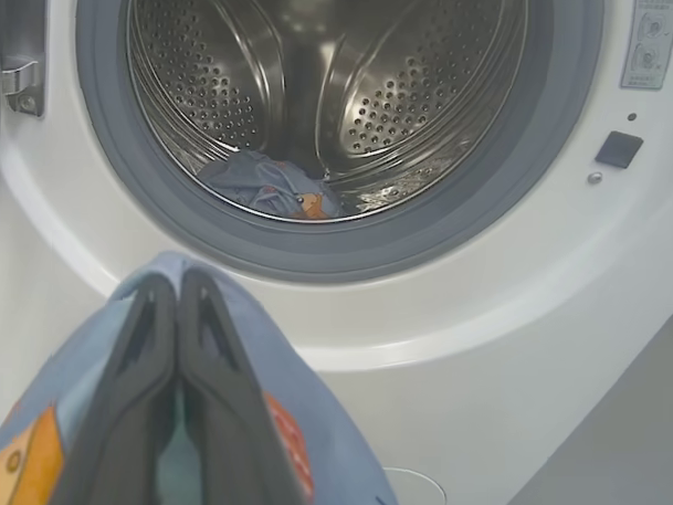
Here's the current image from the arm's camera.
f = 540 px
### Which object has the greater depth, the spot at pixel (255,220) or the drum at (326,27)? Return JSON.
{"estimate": "drum at (326,27)"}

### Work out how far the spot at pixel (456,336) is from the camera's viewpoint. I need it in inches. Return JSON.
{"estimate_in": 18.8}

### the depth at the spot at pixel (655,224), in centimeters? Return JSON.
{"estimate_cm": 42.2}

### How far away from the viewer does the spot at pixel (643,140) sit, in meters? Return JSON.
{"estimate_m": 0.403}

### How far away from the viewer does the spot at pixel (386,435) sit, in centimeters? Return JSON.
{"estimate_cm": 53.2}

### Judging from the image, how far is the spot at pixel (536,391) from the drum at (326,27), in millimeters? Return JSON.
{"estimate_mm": 435}

